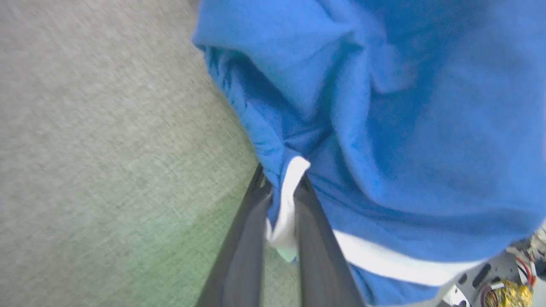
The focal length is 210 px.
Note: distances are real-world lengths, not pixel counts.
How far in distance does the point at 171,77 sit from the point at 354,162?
87 mm

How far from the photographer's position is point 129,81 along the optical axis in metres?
0.089

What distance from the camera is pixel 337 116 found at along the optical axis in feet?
0.275

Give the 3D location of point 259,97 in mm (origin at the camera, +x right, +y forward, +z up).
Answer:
(-5, 90, 21)

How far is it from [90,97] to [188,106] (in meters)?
0.040

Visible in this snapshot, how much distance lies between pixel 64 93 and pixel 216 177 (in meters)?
0.073

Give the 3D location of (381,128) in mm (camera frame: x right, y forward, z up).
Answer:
(49, 93, 8)

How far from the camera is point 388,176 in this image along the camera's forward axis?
0.086 metres

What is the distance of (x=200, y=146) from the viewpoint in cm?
9.4

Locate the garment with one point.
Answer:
(405,128)

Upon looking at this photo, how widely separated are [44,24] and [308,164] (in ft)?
0.424

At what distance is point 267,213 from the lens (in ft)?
0.255

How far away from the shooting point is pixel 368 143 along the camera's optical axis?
3.55 inches

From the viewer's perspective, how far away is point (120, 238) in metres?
0.087

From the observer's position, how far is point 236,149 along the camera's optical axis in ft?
0.319
